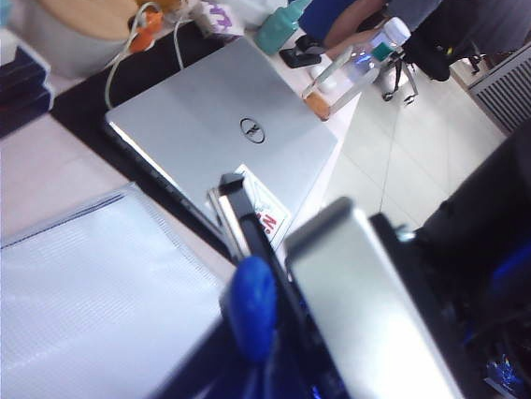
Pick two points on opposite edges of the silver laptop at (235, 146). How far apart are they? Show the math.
Actual span ≈ 22.3 cm
Opposite edges: (171, 76), (296, 212)
Apparent span = √((296 − 171)² + (212 − 76)²) = 185 px
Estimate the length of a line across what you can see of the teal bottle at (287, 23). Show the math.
Actual span ≈ 4.3 cm
Opposite edges: (275, 12), (295, 30)
Apparent span = √((295 − 275)² + (30 − 12)²) = 27 px
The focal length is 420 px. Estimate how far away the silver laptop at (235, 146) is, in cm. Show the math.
Distance = focal length × actual span ÷ apparent span = 420 × 22.3 ÷ 185 = 50.6 cm
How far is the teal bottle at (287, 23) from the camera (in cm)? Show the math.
Distance = focal length × actual span ÷ apparent span = 420 × 4.3 ÷ 27 = 66.9 cm
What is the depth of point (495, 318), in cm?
18.9
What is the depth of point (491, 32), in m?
2.41
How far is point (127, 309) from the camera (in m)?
0.36
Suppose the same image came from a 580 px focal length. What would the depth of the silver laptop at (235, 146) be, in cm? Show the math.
Distance = focal length × actual span ÷ apparent span = 580 × 22.3 ÷ 185 = 69.9 cm
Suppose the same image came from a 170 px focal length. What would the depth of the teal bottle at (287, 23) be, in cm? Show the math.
Distance = focal length × actual span ÷ apparent span = 170 × 4.3 ÷ 27 = 27.1 cm
